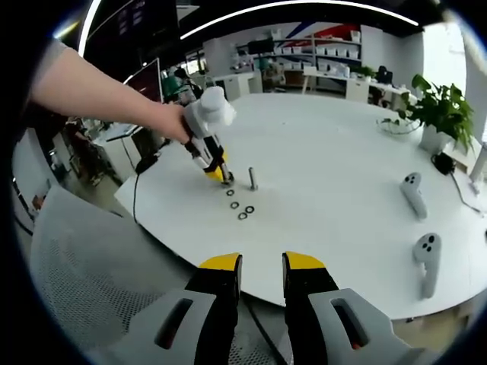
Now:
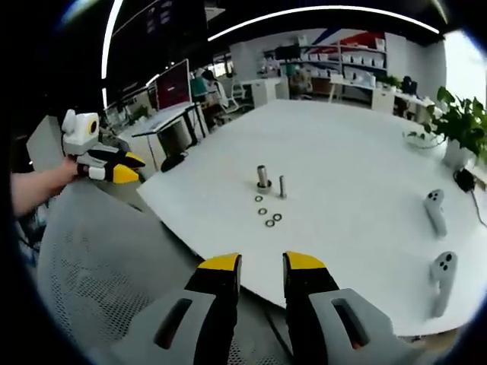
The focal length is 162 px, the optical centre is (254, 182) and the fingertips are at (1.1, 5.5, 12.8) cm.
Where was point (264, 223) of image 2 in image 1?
[236, 216]
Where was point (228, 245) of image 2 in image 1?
[207, 243]
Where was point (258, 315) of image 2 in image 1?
[243, 312]
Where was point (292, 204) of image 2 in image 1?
[267, 196]
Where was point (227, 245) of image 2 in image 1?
[206, 244]
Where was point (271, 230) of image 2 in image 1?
[244, 223]
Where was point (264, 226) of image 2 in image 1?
[237, 219]
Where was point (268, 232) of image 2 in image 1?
[242, 226]
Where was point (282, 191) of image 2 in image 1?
[253, 182]
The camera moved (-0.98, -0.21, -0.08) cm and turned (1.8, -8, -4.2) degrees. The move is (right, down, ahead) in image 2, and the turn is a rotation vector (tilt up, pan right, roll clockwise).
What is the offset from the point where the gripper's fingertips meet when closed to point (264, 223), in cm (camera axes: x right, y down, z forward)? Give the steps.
Match in image 1: (236, 216)
Lens distortion: small
Without the rotation = (236, 216) rotated by (-1.8, 8, 4.2) degrees = (256, 221)
Parallax in x = 256 - 264 = -8 px, too small to triangulate
Depth by eye ~ 31.9 cm
Right of the camera = (x - centre x) * depth / focal length = (264 - 254) * 31.9 / 162 = 2.0 cm
Down from the camera = (y - centre y) * depth / focal length = (223 - 182) * 31.9 / 162 = 8.1 cm
Offset = (right, down, depth) - fingertips = (2.0, 8.1, 31.9) - (1.1, 5.5, 12.8) = (0.9, 2.6, 19.1) cm
Between the fingers? no
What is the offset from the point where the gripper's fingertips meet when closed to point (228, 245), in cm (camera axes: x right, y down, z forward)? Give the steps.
Match in image 1: (207, 243)
Lens distortion: small
Without the rotation = (207, 243) rotated by (-1.8, 8, 4.2) degrees = (226, 244)
Parallax in x = 226 - 228 = -2 px, too small to triangulate
Depth by eye ~ 29.2 cm
Right of the camera ~ -5.0 cm
Down from the camera ~ 12.0 cm
Offset = (right, down, depth) - fingertips = (-5.0, 12.0, 29.2) - (1.1, 5.5, 12.8) = (-6.1, 6.5, 16.4) cm
Between the fingers? no
